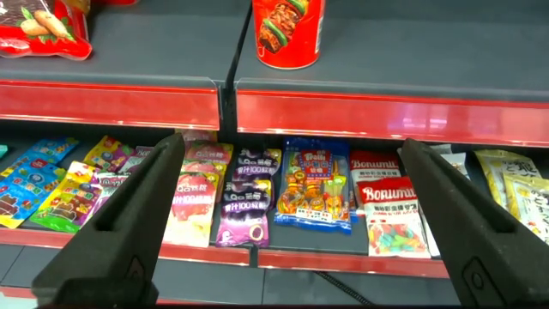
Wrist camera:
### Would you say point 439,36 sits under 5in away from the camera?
No.

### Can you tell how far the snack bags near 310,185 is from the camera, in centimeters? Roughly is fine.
62cm.

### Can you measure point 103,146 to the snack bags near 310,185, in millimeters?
553mm.

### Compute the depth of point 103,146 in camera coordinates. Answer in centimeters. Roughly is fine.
74cm.

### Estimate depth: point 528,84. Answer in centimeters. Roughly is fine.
26cm.

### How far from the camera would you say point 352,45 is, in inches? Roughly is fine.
12in.

